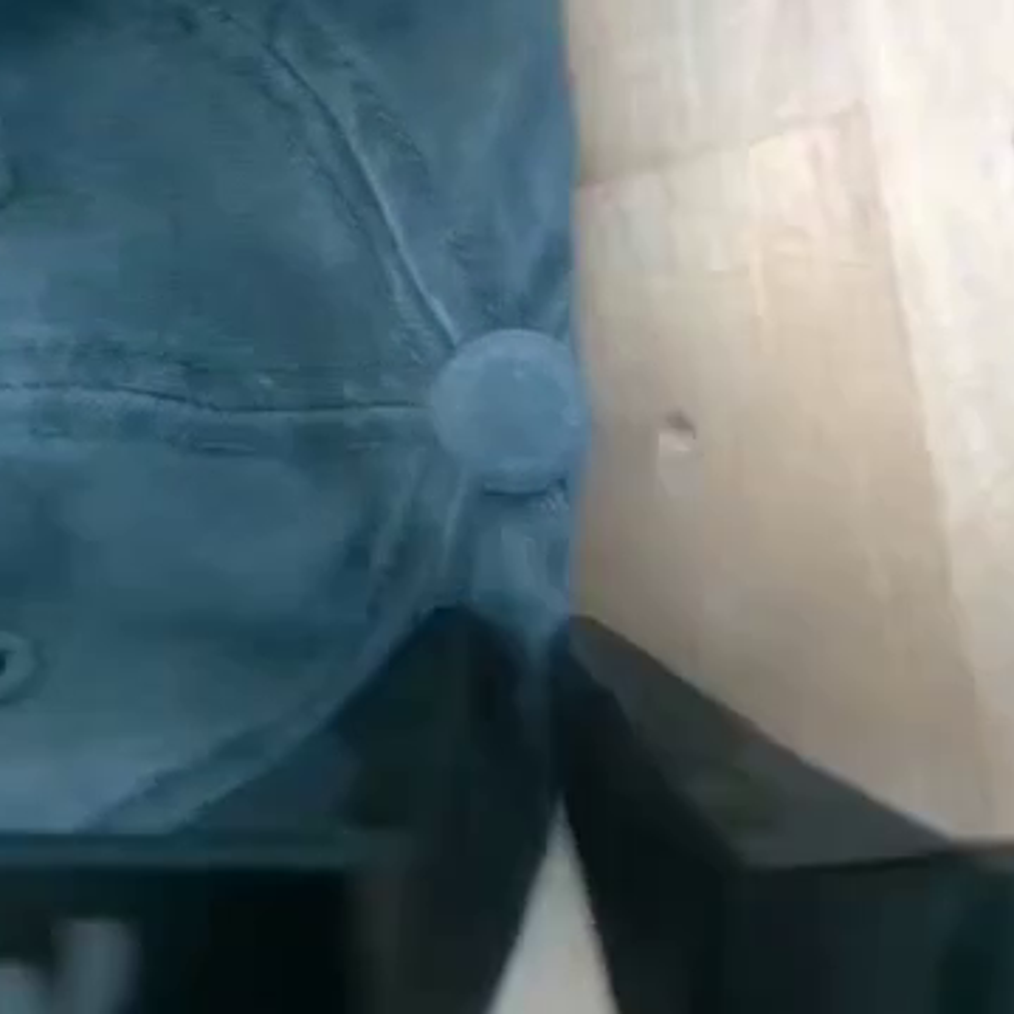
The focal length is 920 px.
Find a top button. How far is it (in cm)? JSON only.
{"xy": [511, 418], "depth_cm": 9.3}
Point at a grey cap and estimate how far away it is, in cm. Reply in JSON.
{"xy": [23, 277], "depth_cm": 10.0}
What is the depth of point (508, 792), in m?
0.09
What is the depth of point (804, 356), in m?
0.09
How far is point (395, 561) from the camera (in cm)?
9.8
